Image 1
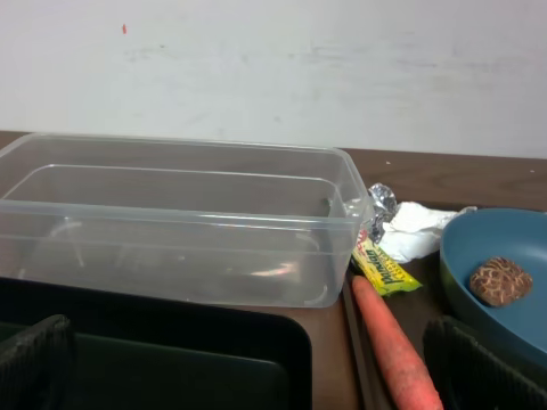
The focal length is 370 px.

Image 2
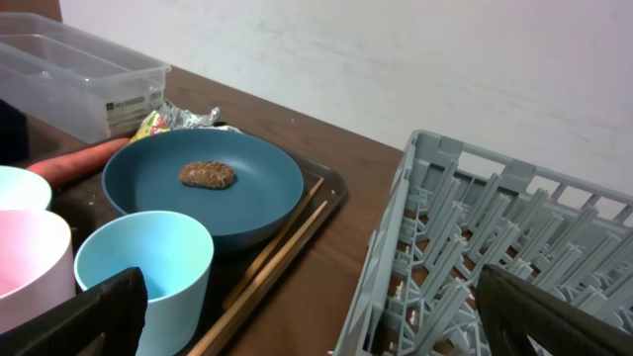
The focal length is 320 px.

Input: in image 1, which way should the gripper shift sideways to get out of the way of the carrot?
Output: left
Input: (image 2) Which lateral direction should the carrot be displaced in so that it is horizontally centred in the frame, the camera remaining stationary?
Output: right
